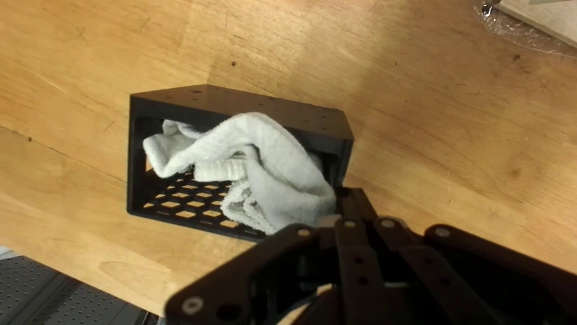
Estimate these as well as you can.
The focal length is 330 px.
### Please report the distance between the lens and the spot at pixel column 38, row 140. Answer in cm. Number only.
35.5

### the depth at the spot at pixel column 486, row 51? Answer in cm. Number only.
28.7

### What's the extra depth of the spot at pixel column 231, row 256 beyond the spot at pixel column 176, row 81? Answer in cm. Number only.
4.8

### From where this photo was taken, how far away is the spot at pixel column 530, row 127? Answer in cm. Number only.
30.1

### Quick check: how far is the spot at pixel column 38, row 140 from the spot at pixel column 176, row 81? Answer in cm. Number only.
17.1

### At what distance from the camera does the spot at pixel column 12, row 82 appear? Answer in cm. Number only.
33.9

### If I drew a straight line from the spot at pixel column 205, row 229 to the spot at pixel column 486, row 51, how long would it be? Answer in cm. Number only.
27.5

